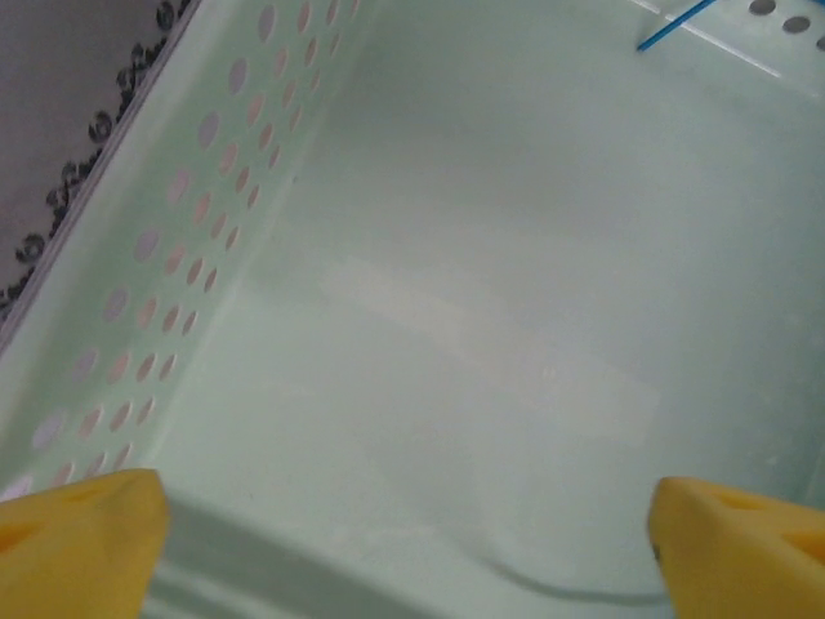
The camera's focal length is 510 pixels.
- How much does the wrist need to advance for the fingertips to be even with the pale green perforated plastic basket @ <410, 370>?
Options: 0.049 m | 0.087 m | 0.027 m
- 0.087 m
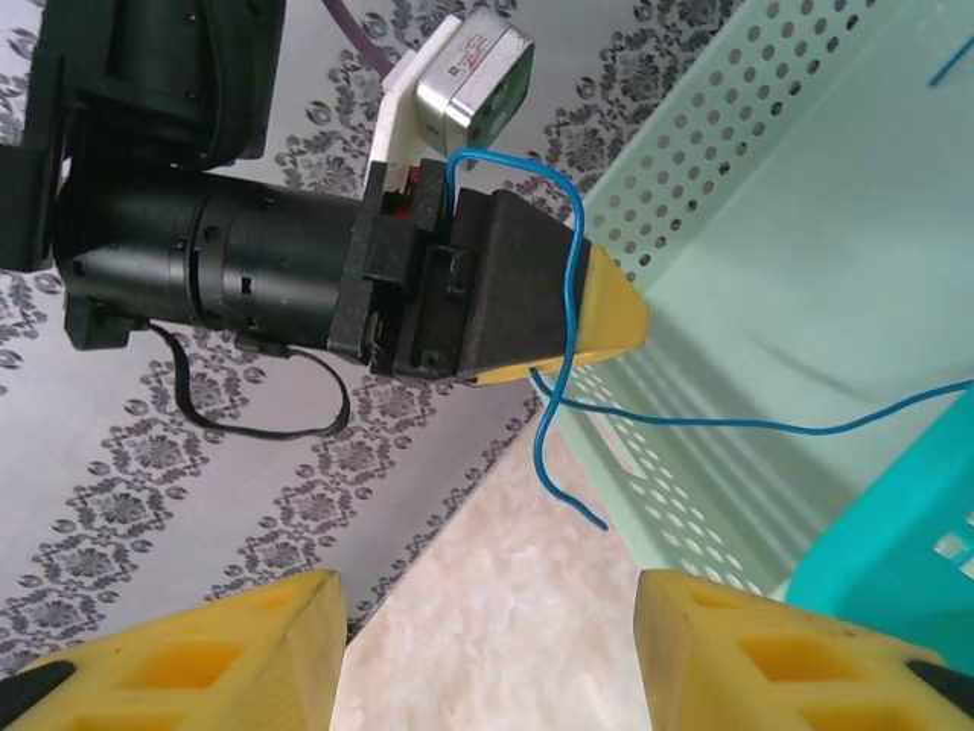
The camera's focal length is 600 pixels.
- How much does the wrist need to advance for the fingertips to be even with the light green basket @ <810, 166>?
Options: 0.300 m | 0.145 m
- 0.300 m
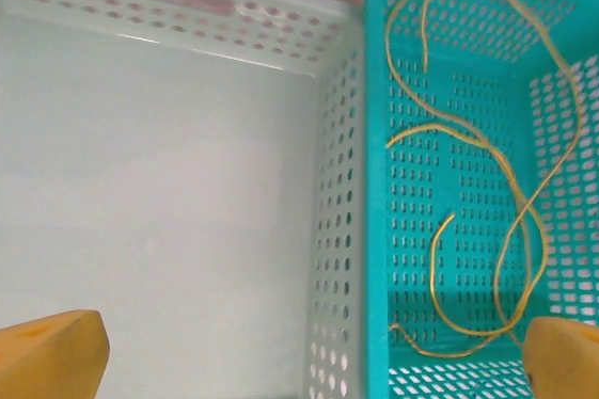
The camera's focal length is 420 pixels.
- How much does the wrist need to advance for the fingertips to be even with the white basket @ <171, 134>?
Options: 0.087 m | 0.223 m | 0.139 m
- 0.223 m
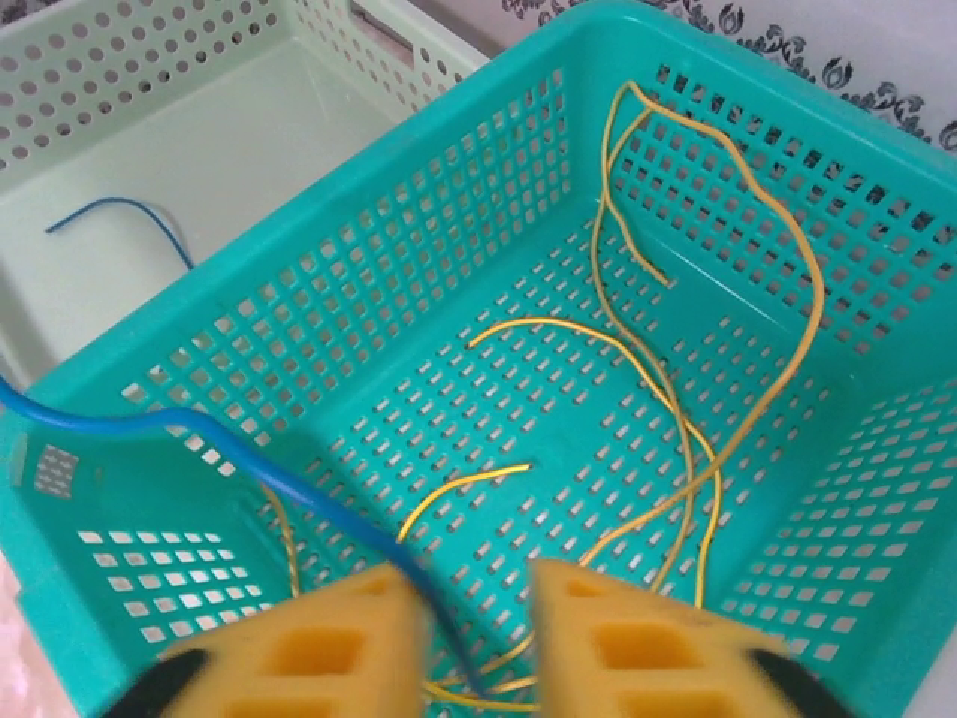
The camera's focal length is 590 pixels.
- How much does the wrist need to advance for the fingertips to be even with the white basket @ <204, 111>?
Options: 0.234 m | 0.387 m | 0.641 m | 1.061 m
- 0.387 m
